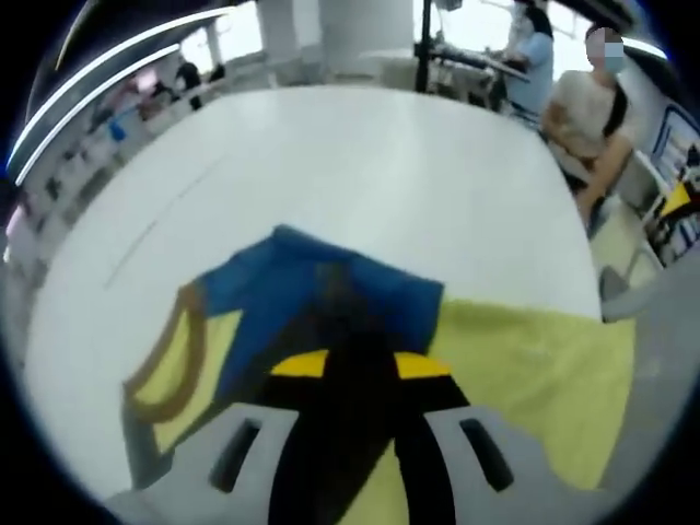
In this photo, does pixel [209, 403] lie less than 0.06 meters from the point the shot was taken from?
No
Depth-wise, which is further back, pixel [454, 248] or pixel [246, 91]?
Pixel [246, 91]
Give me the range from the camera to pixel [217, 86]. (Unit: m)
1.466 meters
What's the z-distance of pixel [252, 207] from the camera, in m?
0.237 meters
